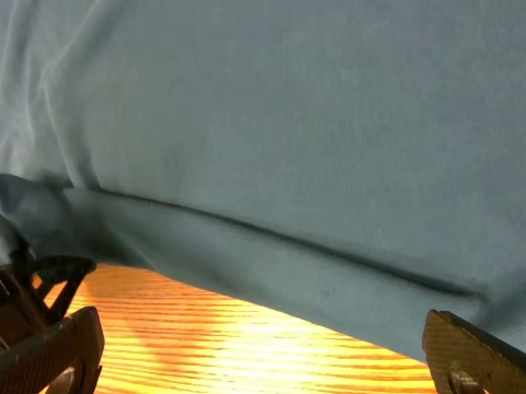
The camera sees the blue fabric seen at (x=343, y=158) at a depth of 10in.
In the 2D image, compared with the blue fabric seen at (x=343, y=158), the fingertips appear lower.
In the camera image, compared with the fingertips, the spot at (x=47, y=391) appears lower.
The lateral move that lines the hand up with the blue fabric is 2in right.
